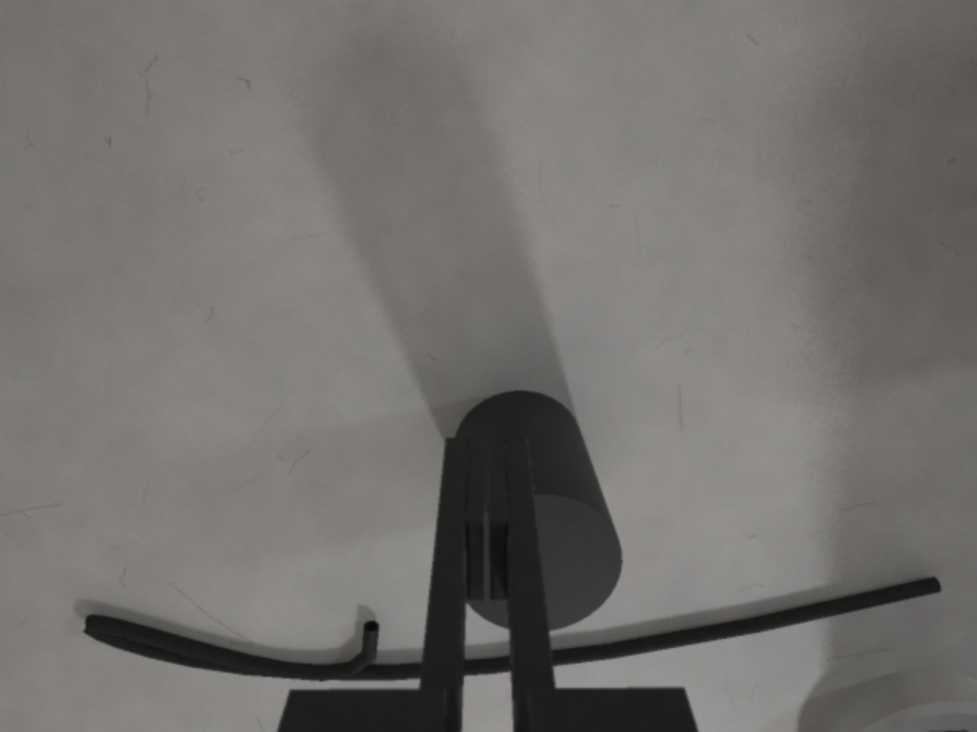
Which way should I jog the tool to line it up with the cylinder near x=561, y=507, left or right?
right

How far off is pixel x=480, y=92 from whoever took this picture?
21.2 cm

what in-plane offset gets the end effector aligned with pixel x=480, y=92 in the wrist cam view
left by 0.2 cm, then up by 5.3 cm

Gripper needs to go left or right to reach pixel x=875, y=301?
right

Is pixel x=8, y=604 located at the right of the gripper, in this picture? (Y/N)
N

